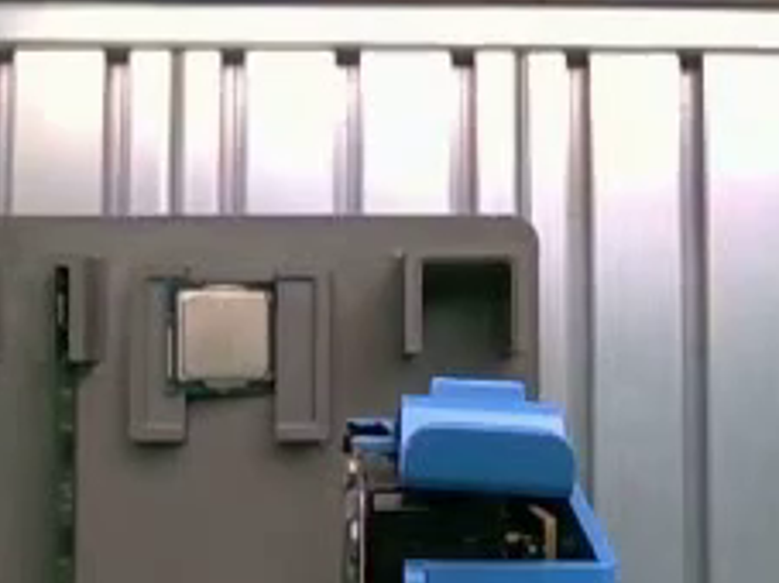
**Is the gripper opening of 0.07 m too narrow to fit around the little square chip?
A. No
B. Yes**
A.

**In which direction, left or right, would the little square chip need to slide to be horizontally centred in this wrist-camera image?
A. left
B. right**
B.

